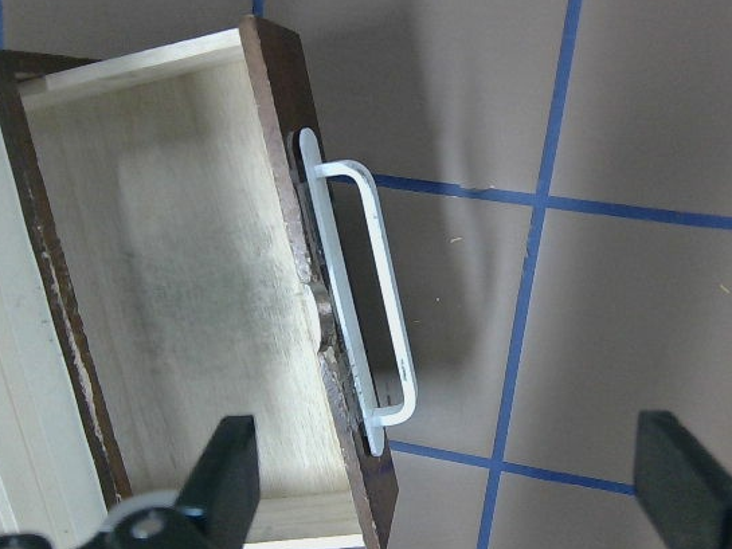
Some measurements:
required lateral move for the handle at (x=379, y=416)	Left
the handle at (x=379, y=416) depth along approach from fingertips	200 mm
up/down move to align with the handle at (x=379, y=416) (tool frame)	Down 90 mm
